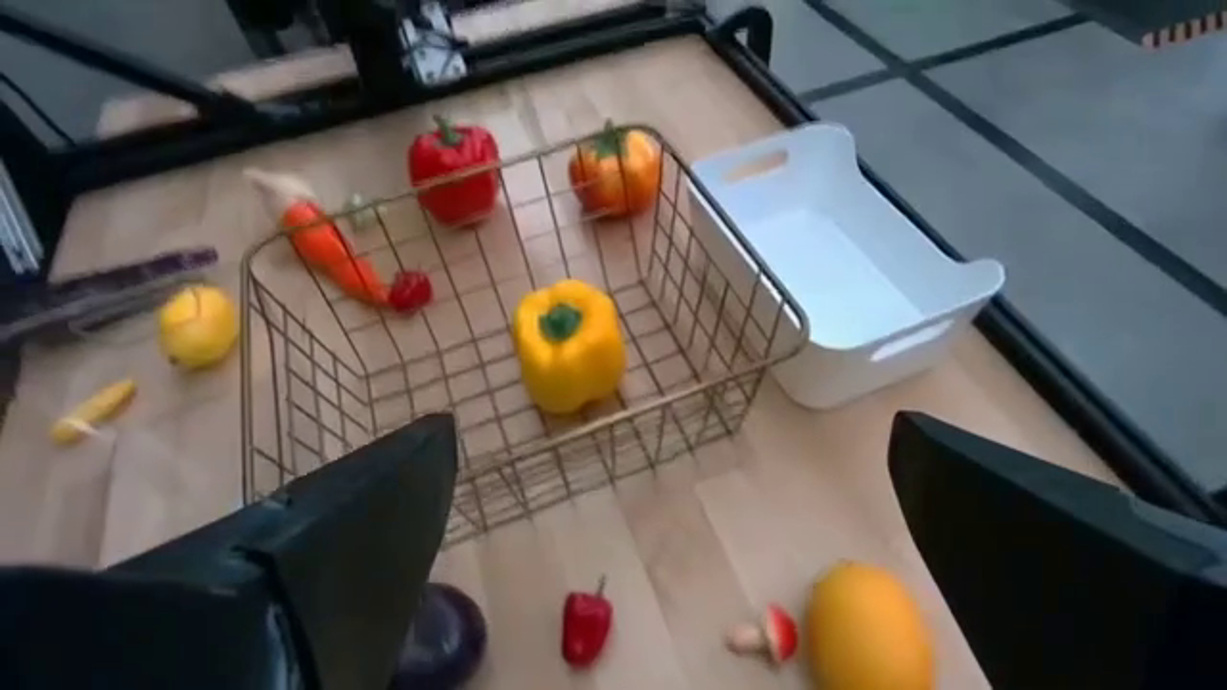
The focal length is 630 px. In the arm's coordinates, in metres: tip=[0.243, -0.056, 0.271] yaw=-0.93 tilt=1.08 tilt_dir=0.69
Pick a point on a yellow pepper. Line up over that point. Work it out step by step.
Yellow pepper: at (564, 328)
Spot straight below the gripper: below the picture
Offset right in the picture ~ -0.060 m
Offset up in the picture ~ 0.207 m
Picture right, in the arm's axes = (cos(yaw), sin(yaw)) = (cos(-0.93), sin(-0.93)) = (0.598, -0.802)
Picture up, in the arm's axes = (-sin(yaw), cos(yaw)) = (0.802, 0.598)
Move = offset right * picture right + offset up * picture up = -0.060 * (0.598, -0.802) + 0.207 * (0.802, 0.598) = (0.130, 0.172) m
Goal = tip + move = (0.243, -0.056) + (0.130, 0.172) = (0.373, 0.116) m
Distance to move = sqrt(0.130**2 + 0.172**2) = 0.216 m
Already lined up (within 0.02 m)? 0.216 >= 0.02, so no
